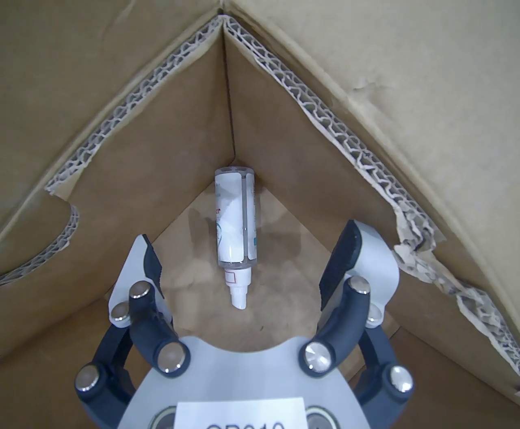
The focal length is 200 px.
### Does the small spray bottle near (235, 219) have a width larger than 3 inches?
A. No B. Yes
A

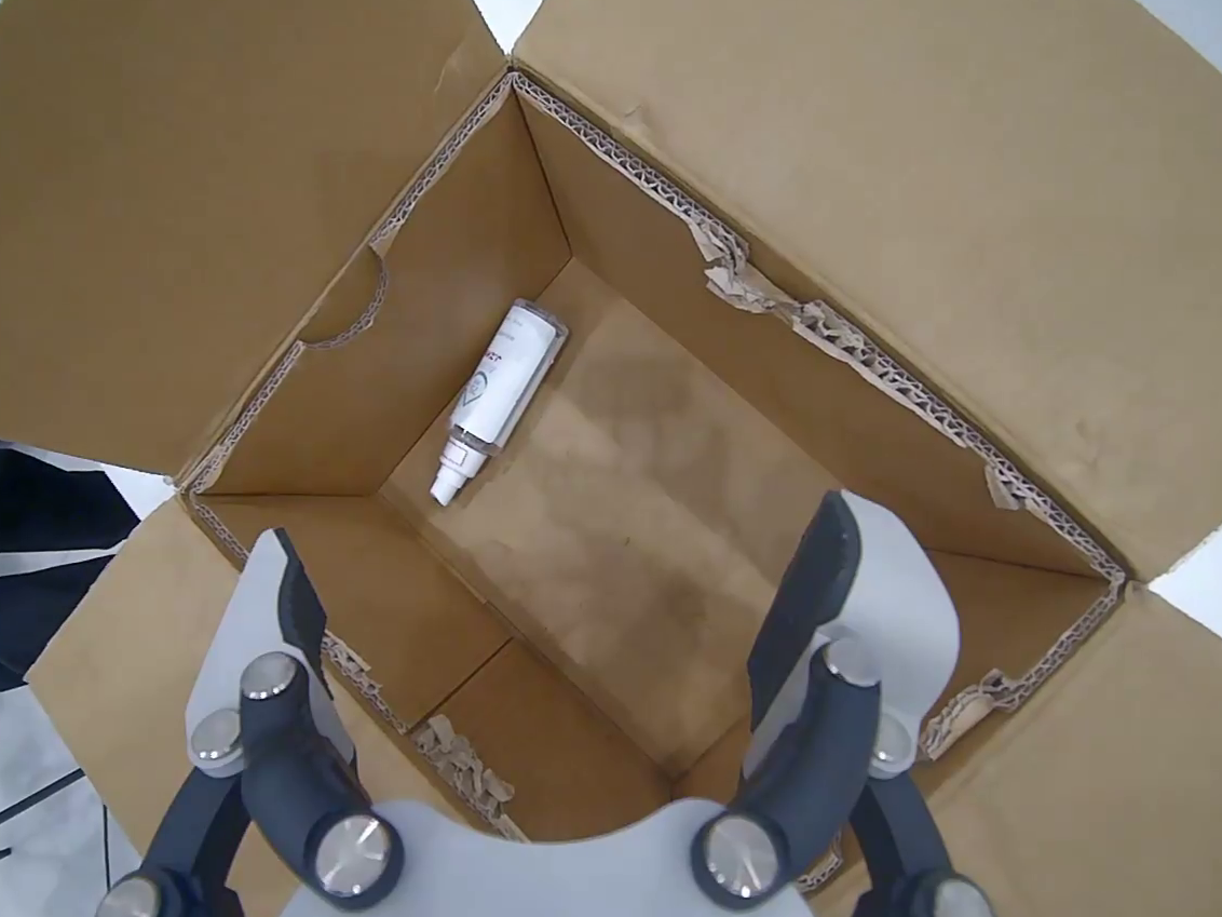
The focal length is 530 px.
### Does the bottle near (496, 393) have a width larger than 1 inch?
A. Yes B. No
A

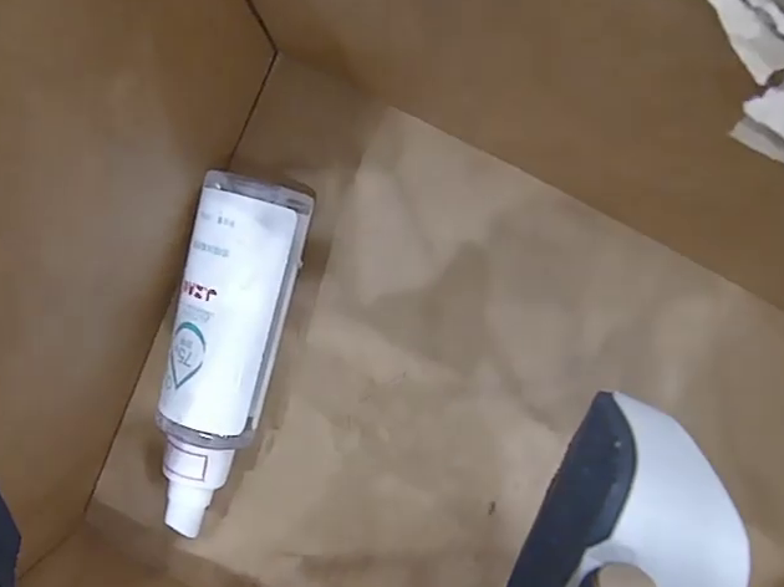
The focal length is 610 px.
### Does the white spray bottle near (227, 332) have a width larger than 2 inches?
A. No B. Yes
A

